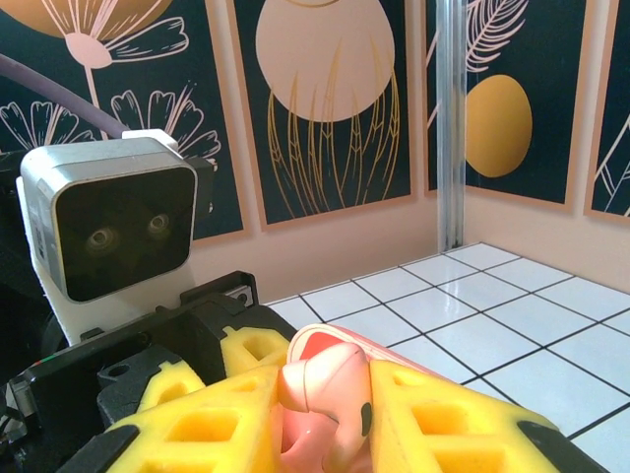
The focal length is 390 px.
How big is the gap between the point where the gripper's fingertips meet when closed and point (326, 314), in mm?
504

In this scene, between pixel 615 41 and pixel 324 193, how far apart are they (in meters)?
0.467

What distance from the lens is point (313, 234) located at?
734 mm

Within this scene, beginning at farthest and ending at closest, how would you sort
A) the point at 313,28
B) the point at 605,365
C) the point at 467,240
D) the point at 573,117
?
the point at 467,240, the point at 313,28, the point at 573,117, the point at 605,365

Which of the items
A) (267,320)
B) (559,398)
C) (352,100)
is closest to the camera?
(267,320)

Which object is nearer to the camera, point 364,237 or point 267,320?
point 267,320

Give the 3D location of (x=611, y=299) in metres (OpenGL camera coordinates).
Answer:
(0.420, -0.083, -0.544)

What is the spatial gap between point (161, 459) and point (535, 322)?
558 mm

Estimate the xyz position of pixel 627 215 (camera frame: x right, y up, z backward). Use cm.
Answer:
(43.2, 3.5, -53.1)

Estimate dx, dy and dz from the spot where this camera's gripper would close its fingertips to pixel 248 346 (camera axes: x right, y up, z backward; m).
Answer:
(-0.025, -0.002, -0.042)

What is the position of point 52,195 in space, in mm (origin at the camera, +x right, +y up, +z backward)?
(-64, 11, -94)

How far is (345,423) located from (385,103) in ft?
2.354

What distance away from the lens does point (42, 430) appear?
4.65 inches

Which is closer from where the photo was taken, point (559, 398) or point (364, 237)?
point (559, 398)

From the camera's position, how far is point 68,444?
122mm

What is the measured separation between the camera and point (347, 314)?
1.915ft

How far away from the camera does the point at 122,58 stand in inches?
21.57

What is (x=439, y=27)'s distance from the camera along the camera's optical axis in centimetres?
71.9

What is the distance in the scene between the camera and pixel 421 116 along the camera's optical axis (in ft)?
2.500

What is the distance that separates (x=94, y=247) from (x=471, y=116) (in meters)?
0.771

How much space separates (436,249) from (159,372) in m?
0.810

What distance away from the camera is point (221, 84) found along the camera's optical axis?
608mm

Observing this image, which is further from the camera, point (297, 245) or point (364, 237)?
point (364, 237)

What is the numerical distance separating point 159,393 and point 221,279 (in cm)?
7.2

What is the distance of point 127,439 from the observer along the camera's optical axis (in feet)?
0.197

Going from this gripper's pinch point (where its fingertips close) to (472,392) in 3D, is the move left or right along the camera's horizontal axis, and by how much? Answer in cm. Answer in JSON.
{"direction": "right", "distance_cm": 2.7}

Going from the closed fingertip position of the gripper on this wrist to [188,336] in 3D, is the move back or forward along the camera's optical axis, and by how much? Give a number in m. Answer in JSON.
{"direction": "forward", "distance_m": 0.053}
